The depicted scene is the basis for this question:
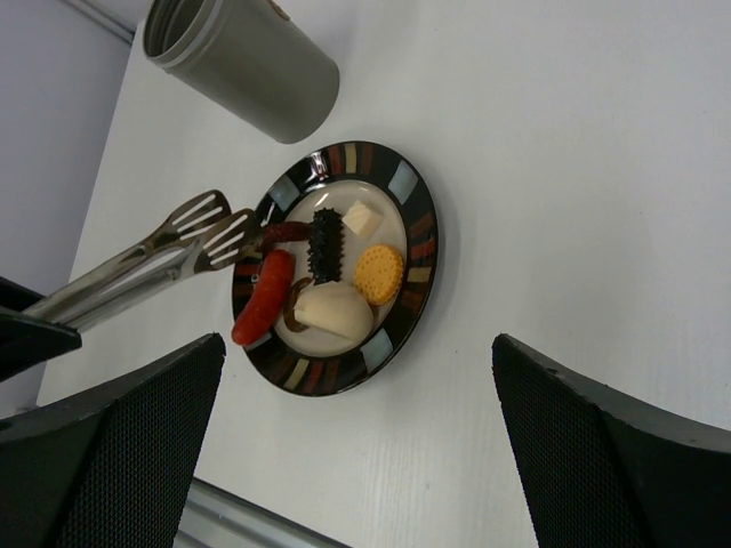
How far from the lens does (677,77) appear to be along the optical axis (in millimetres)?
279

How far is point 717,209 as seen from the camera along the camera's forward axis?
251 mm

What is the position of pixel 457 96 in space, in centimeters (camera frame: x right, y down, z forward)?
(7.7, -15.2, 37.3)

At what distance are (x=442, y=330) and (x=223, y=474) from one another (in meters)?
0.26

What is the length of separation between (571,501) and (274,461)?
34.6cm

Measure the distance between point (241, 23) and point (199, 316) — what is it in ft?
1.00

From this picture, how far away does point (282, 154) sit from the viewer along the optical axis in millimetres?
491

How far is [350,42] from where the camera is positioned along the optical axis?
1.542 ft

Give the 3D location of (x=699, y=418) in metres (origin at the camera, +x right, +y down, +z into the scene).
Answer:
(0.177, 0.075, 0.234)

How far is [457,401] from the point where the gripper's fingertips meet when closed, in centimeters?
18.9

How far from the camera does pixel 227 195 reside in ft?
1.75

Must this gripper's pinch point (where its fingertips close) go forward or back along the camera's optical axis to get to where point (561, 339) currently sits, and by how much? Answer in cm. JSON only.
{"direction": "forward", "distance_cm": 13.3}

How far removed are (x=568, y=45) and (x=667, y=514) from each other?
34.9cm

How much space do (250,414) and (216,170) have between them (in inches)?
12.13

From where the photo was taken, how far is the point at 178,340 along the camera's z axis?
524mm

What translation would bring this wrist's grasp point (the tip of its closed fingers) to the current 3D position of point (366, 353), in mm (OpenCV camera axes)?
(4, 38, 194)

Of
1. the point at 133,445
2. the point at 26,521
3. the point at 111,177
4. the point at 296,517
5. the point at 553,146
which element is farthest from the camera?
the point at 111,177

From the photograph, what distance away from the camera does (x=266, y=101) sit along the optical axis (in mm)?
426

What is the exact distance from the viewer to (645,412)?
0.278 feet

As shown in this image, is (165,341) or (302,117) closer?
(302,117)

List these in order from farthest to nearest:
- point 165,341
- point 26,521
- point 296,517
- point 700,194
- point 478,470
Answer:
point 165,341
point 296,517
point 478,470
point 700,194
point 26,521

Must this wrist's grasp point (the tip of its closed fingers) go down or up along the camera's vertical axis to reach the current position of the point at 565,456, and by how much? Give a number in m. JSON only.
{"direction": "down", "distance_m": 0.019}

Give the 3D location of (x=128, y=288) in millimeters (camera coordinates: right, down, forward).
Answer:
(-174, 8, 326)

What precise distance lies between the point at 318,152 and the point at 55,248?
632mm

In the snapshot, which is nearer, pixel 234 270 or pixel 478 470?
pixel 478 470

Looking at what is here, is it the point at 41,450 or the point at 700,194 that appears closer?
the point at 41,450

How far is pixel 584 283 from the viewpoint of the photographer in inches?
11.13
